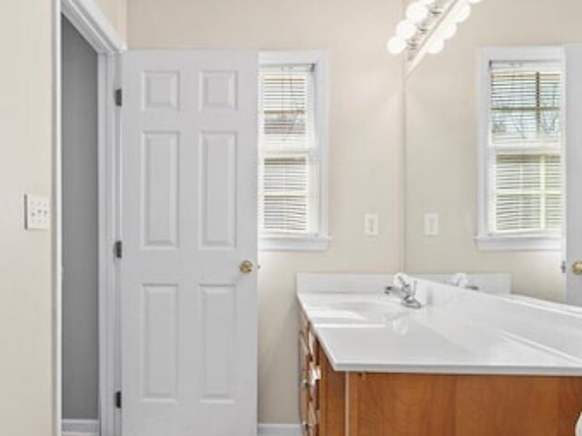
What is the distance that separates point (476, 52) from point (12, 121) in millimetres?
1592

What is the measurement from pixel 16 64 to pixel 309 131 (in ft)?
5.58

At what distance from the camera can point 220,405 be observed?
2794 millimetres

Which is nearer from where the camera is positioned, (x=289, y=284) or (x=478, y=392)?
(x=478, y=392)

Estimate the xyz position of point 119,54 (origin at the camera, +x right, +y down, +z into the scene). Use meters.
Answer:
(-0.92, -0.87, 2.91)

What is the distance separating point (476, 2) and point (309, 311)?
51.8 inches

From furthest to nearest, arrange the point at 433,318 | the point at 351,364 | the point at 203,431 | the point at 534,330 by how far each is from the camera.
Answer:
the point at 203,431 → the point at 433,318 → the point at 534,330 → the point at 351,364

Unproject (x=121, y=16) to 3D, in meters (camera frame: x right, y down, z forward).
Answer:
(-0.93, -1.09, 2.98)

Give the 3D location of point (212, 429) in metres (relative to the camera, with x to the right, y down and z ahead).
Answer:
(-0.42, 1.13, 2.79)

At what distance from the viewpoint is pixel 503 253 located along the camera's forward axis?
6.06ft

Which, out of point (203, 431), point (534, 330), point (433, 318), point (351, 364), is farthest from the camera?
point (203, 431)

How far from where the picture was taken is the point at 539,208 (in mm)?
1611

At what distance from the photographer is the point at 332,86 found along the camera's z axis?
10.0 ft

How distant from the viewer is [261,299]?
3.00 metres

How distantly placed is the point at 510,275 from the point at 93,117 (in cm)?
228

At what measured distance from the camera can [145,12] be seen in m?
3.07

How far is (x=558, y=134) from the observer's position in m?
1.53

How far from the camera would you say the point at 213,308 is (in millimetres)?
2832

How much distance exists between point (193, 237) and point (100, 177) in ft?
1.99

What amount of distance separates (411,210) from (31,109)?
1830 mm

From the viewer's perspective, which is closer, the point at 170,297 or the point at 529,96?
the point at 529,96

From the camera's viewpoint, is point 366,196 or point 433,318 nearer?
point 433,318

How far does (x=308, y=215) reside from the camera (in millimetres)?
3054
